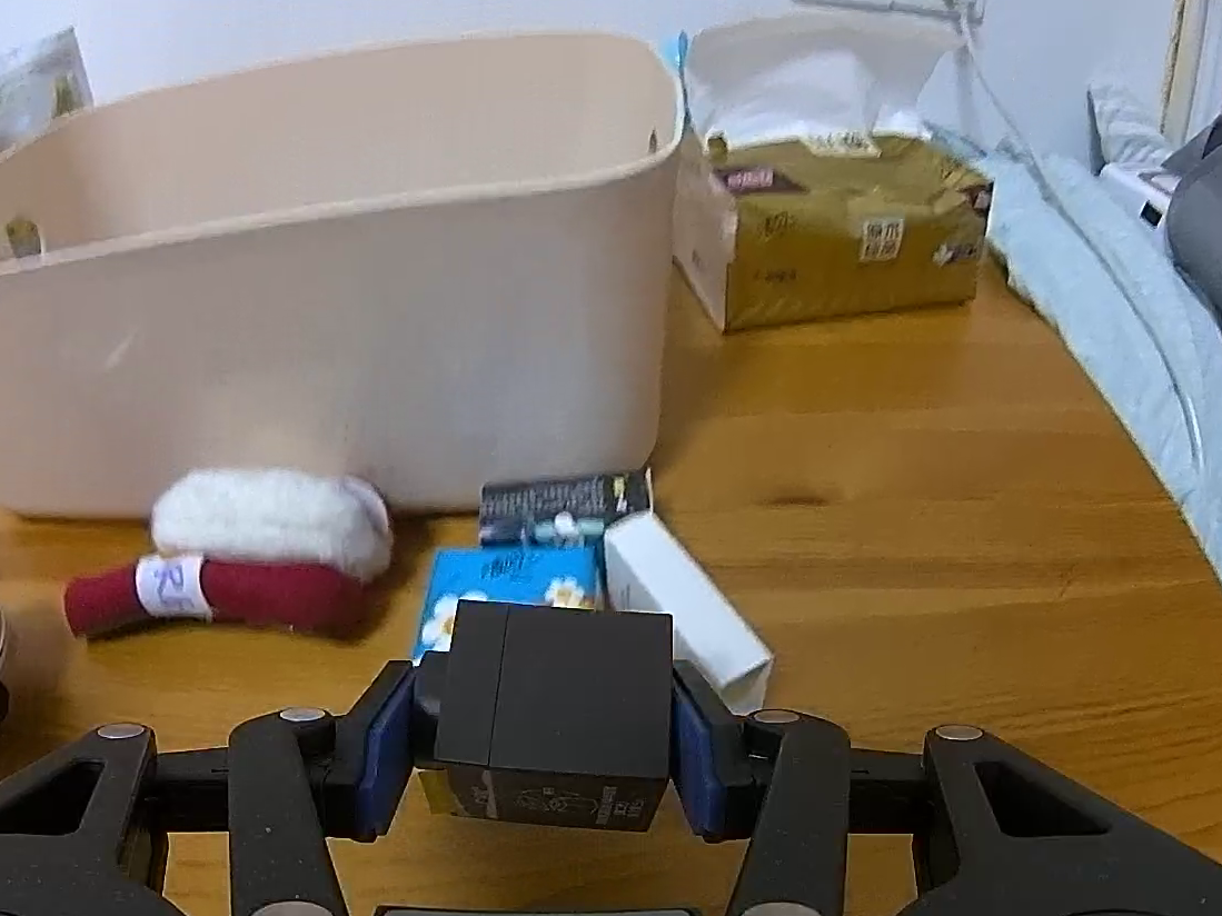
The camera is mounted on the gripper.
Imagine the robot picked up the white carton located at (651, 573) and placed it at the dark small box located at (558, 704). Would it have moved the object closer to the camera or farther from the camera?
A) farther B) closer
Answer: B
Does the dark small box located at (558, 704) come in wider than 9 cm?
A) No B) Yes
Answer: A
